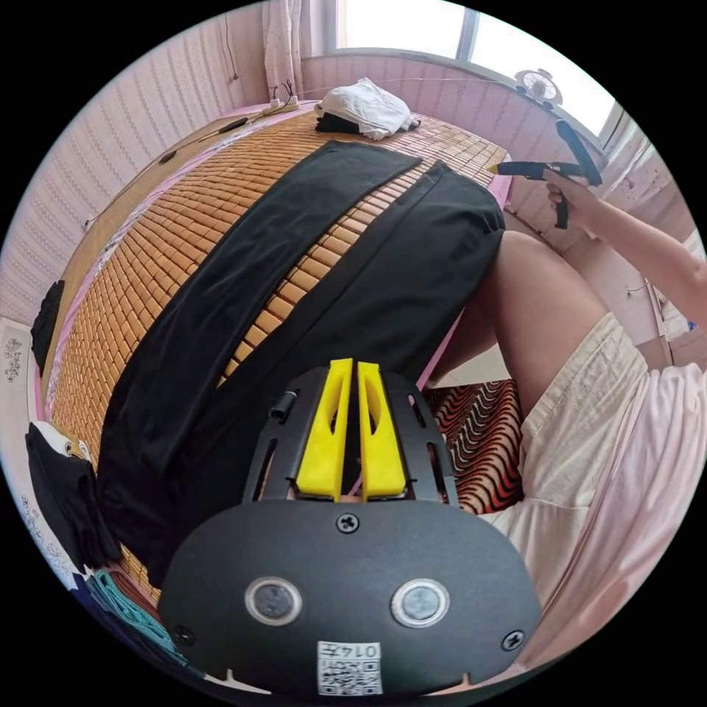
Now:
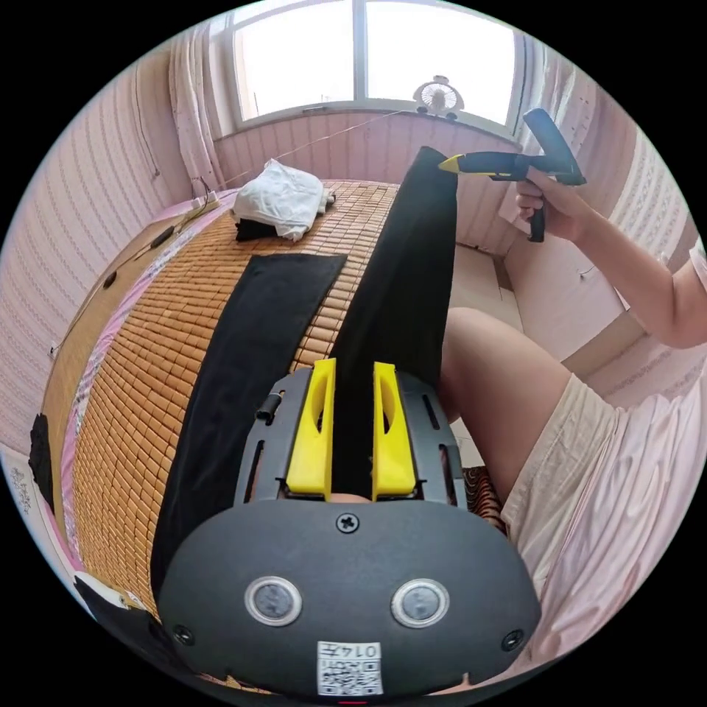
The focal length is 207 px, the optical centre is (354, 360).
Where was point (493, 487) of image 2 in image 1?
[516, 395]
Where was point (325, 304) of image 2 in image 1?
[394, 182]
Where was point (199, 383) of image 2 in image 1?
[249, 213]
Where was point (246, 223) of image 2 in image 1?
[329, 117]
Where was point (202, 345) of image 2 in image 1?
[262, 189]
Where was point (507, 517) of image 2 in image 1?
[530, 427]
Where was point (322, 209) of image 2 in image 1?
[405, 127]
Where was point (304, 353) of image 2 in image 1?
[365, 205]
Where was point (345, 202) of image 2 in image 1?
[428, 131]
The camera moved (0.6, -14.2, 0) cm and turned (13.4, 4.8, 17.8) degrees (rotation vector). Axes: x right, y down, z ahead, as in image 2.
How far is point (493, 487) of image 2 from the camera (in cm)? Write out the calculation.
Same point in image 1: (516, 395)
Lens distortion: too large to triangulate
Depth: about 21.6 cm
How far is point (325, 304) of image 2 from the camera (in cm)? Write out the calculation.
Same point in image 1: (394, 182)
Lens distortion: too large to triangulate
Depth: about 33.8 cm
